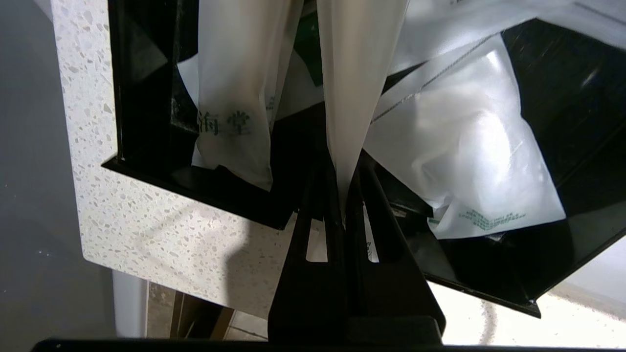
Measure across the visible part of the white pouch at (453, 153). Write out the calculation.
Actual span ≈ 5.7 cm
Edges: (393, 175), (529, 127)
Span in the image = √((529 - 393)² + (175 - 127)²) = 144 px
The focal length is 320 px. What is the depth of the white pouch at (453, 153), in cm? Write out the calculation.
Depth = focal length · actual span / span in the image = 320 · 5.7 / 144 = 12.7 cm
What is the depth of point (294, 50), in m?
0.129
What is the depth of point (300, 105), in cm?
14.4
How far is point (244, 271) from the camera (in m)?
0.243
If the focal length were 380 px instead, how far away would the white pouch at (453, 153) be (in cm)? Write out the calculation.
Depth = focal length · actual span / span in the image = 380 · 5.7 / 144 = 15.0 cm
